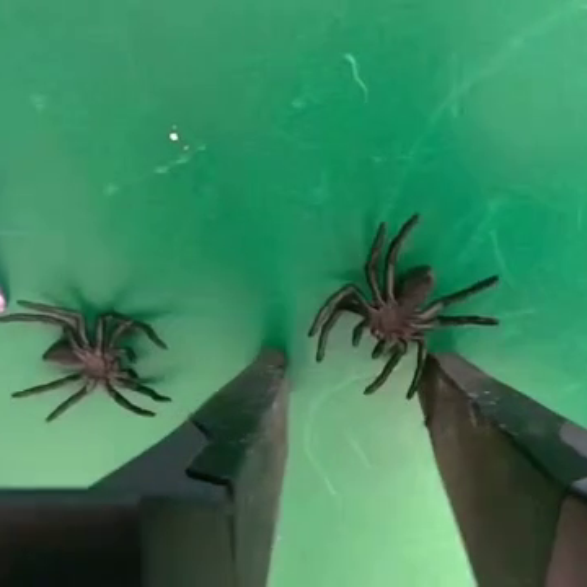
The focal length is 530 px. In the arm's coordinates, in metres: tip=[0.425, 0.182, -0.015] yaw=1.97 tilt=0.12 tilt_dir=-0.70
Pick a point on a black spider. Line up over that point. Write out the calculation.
Black spider: pixel (397, 308)
Spot straight below the gripper: (373, 383)
Error right in the picture ≈ 0.003 m
Error up in the picture ≈ 0.018 m
Picture right, in the arm's axes = (cos(yaw), sin(yaw)) = (cos(1.97), sin(1.97)) = (-0.389, 0.921)
Picture up, in the arm's axes = (-sin(yaw), cos(yaw)) = (-0.921, -0.389)
Move = error right × picture right + error up × picture up = 0.003 × (-0.389, 0.921) + 0.018 × (-0.921, -0.389) = (-0.018, -0.004) m
New position = tip + move = (0.425, 0.182) + (-0.018, -0.004) = (0.407, 0.178) m
Distance to move = √((-0.018)² + (-0.004)²) = 0.018 m
Lined up already (within 0.02 m)? 0.018 < 0.02, so yes
